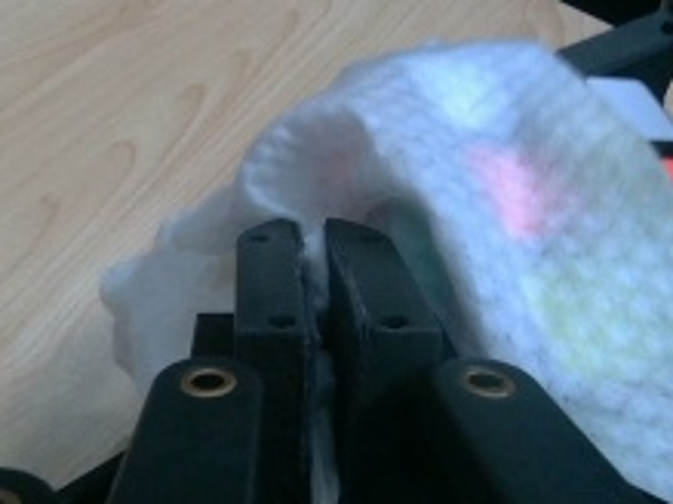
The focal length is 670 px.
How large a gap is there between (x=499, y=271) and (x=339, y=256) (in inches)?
0.83

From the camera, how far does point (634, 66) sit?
0.424 ft

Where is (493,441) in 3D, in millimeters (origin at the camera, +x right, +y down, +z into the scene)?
(14, 17, 63)

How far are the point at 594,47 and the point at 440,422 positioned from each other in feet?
0.30

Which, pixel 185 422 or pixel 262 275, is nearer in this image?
pixel 185 422

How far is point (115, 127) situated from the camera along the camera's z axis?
0.26 meters

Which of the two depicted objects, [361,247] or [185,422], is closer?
[185,422]

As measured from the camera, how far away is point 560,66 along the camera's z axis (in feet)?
0.39

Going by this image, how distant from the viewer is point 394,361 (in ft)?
0.25

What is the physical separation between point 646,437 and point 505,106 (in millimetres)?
55

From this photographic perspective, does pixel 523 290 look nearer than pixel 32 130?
Yes

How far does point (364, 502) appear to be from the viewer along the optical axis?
0.08 m

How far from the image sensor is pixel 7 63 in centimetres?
26.9

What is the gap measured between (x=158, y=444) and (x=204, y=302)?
2.19 inches

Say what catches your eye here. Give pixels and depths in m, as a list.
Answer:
- white wet wipe (517, 241): 0.105 m

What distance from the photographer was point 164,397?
66 millimetres

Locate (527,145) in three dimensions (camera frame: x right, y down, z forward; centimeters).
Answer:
(3.0, -1.7, 11.3)

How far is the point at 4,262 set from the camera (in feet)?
0.69
